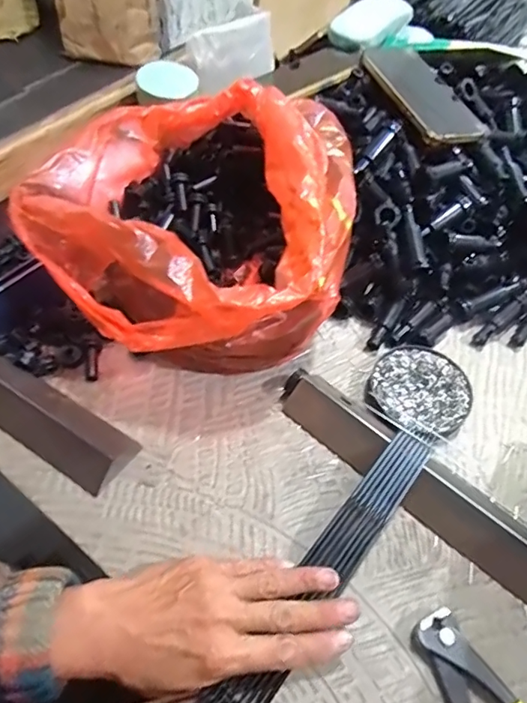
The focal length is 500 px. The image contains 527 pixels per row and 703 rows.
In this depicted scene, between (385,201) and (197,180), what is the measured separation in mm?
188

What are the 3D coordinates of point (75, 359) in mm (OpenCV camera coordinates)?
(-165, 7, 441)

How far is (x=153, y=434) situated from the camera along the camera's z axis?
16.11 inches

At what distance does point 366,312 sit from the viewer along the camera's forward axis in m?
0.483

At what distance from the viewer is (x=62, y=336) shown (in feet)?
1.519

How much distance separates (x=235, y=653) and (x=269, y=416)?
17.9 centimetres

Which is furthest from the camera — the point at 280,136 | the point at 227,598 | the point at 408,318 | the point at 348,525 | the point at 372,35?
the point at 372,35

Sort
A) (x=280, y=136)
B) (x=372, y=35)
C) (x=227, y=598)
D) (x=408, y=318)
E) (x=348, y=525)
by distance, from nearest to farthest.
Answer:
1. (x=227, y=598)
2. (x=348, y=525)
3. (x=280, y=136)
4. (x=408, y=318)
5. (x=372, y=35)

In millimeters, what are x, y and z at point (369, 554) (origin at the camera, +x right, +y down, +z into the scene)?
(75, 145, 359)

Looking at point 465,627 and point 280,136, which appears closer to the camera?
point 465,627

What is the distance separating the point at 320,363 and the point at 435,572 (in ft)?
0.629

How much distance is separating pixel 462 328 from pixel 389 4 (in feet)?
1.608

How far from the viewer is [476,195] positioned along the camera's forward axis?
19.55 inches

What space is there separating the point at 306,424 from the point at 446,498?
0.119m

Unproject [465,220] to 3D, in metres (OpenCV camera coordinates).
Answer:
(0.198, -0.128, 0.489)

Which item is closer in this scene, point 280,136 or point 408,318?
point 280,136

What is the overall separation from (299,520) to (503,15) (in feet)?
3.094

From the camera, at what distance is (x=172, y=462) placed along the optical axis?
1.297ft

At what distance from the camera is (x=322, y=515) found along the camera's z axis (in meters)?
0.374

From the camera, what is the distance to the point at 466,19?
793 mm

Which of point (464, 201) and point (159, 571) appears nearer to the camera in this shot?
point (159, 571)

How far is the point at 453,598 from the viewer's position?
1.133 feet

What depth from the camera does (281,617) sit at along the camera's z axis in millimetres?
308
